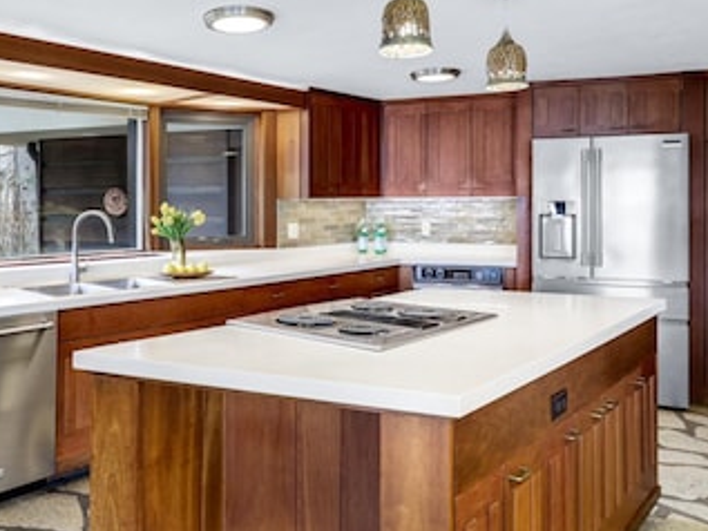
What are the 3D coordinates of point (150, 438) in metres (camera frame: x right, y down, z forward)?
(-0.55, 0.46, 2.11)

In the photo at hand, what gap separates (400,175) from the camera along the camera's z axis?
258 inches

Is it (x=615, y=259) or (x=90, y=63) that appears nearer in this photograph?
(x=90, y=63)

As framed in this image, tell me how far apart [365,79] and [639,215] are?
6.67ft

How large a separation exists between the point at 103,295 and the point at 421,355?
2.04 m

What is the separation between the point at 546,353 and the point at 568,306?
3.64ft

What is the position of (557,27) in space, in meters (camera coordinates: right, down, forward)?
(0.99, -1.17, 3.95)

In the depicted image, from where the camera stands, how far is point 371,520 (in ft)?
7.14

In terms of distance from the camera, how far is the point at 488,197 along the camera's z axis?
641 centimetres

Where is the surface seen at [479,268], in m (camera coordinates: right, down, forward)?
(0.90, 0.02, 5.98)

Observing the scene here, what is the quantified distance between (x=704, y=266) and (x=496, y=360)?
3.87 metres

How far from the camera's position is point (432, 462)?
1769 mm

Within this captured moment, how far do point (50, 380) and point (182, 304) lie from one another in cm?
92

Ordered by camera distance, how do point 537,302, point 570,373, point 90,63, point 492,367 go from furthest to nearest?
1. point 90,63
2. point 537,302
3. point 570,373
4. point 492,367

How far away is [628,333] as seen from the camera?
124 inches

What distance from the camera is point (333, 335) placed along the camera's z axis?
2.34m

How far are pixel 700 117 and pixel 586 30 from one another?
1.77m

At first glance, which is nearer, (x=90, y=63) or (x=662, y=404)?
(x=90, y=63)

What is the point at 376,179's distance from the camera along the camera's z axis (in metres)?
6.59

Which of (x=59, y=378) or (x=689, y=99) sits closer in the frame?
(x=59, y=378)

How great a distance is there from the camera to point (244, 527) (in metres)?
2.32

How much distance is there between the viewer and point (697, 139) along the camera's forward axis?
5431 millimetres

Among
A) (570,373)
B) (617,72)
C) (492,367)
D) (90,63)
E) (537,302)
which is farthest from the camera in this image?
(617,72)
